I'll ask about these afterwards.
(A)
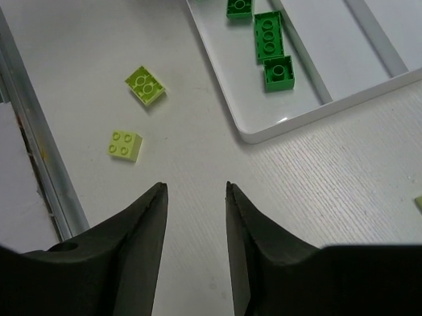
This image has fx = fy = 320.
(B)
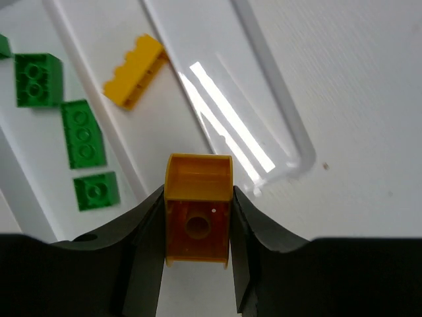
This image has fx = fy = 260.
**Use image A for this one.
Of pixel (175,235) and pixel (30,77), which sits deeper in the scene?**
Pixel (30,77).

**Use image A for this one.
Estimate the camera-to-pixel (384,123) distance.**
34 centimeters.

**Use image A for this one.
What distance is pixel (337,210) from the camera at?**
33 centimeters.

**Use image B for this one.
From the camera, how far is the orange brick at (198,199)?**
12 centimeters.

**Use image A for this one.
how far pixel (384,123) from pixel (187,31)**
27 centimeters.

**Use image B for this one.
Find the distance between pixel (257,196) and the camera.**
26 centimeters.

